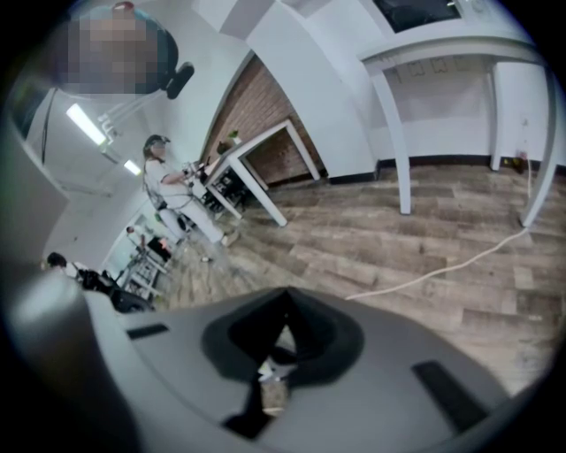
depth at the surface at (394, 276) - 44.8 centimeters.
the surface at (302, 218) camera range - 111.6 centimeters.
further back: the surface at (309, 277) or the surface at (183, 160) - The surface at (183, 160).
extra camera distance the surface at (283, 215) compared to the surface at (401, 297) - 95.5 centimeters.
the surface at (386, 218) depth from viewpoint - 65.9 centimeters.
